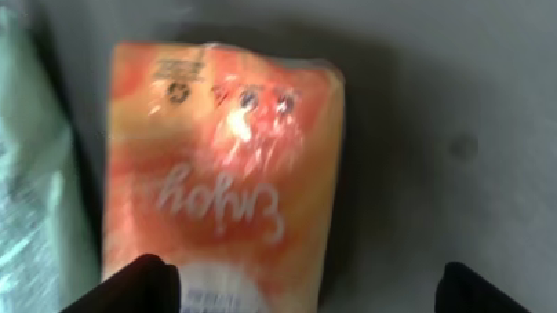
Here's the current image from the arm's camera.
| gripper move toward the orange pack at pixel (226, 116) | 2 centimetres left / 3 centimetres up / 2 centimetres forward |
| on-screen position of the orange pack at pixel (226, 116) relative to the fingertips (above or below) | above |
